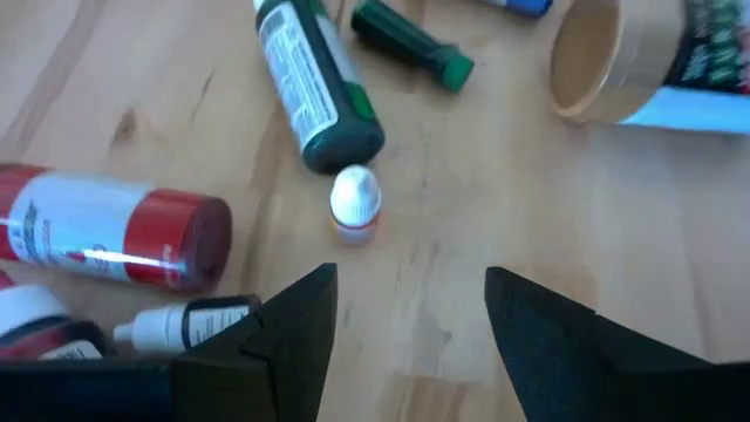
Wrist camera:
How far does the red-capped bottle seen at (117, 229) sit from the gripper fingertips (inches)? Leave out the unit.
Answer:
4
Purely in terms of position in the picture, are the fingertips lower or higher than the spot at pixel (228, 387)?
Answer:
higher
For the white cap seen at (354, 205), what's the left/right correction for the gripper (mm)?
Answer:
left: 18
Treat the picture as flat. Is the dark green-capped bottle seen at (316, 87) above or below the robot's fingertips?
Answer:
above
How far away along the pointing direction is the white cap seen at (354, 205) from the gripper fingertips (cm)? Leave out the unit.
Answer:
2
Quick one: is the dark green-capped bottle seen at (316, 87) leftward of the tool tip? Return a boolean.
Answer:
true
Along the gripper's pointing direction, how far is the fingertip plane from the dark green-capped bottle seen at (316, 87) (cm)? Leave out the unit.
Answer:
5
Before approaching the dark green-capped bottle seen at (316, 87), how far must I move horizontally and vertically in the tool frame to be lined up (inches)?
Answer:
left: 1, up: 2
